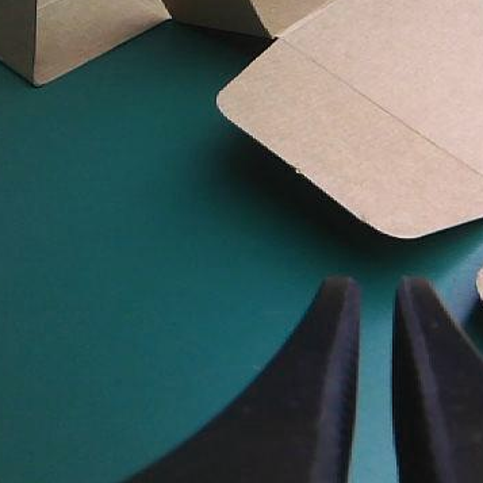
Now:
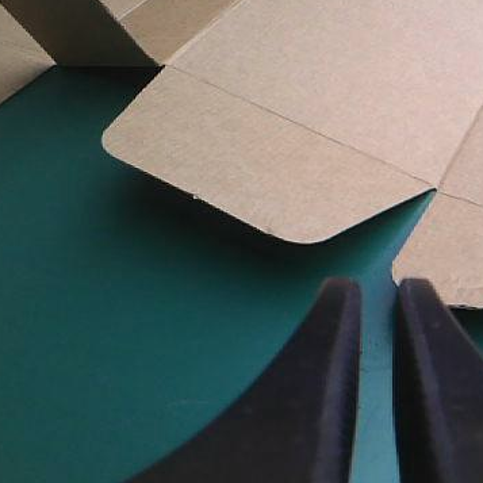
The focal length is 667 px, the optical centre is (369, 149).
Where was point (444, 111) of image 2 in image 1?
out of view
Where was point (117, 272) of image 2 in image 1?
[205, 230]
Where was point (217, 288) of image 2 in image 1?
[298, 264]
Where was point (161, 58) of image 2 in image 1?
[274, 31]
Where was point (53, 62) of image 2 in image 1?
[169, 16]
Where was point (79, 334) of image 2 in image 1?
[163, 283]
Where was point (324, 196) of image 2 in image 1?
[416, 195]
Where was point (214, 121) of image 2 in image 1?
[319, 100]
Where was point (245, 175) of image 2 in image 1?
[343, 159]
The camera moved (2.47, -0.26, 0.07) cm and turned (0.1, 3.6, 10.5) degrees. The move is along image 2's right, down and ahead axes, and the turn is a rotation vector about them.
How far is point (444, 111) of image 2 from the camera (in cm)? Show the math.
In image 1: out of view, so can't triangulate
Estimated depth ≈ 34.0 cm
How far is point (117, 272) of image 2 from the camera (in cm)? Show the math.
In image 1: (205, 230)
Lens distortion: small
Corrected for the turn = (205, 230) rotated by (-0.1, -3.6, -10.5) degrees = (178, 265)
Parallax in x = 178 - 117 = 61 px
Pixels from centre = 178 - 369 = -191 px
Depth = (focal length * move right - pixels from centre * move ahead) / parallax = (667 * 2.47 - (-191) * 0.07) / 61 = (1647.49 - (-13.37)) / 61 = 1660.86 / 61 = 27.2 cm
